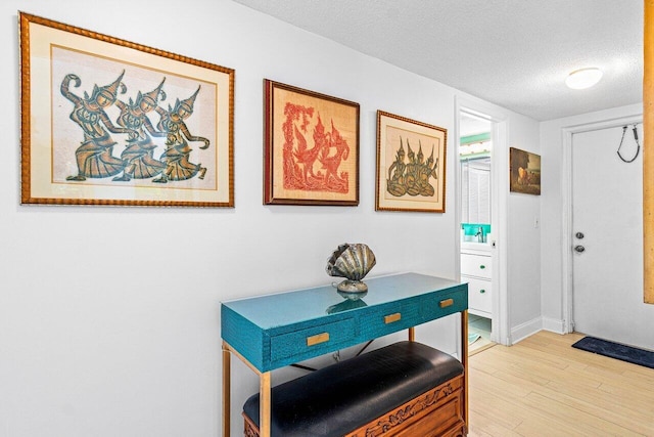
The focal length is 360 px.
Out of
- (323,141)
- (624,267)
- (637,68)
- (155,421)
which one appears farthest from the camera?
(624,267)

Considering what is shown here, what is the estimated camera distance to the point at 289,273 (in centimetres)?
195

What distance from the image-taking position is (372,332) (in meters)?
1.66

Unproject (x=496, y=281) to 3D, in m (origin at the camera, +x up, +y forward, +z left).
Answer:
(-0.62, 3.52, -1.66)

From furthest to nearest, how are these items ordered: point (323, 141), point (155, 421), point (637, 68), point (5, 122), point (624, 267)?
point (624, 267) → point (637, 68) → point (323, 141) → point (155, 421) → point (5, 122)

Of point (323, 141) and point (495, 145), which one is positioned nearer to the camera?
point (323, 141)

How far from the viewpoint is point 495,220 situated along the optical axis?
11.6 feet

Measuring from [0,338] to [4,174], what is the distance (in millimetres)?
567

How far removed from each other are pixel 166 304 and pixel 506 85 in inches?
113

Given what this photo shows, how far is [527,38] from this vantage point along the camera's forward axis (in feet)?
6.84

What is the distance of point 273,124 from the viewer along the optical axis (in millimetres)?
1845

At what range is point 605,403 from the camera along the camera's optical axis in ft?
7.97

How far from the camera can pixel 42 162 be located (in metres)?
1.30

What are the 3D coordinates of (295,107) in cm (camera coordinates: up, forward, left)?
(59, 193, 17)

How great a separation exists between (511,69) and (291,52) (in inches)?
63.5

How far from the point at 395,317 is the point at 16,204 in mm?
1613

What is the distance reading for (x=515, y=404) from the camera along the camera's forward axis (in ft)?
7.96

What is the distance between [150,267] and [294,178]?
82cm

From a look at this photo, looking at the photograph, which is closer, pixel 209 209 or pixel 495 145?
pixel 209 209

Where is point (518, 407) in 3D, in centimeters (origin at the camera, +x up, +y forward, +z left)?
(-126, 238, -128)

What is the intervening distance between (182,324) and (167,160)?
73 centimetres

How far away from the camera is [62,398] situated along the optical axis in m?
1.35

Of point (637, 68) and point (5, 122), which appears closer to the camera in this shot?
point (5, 122)
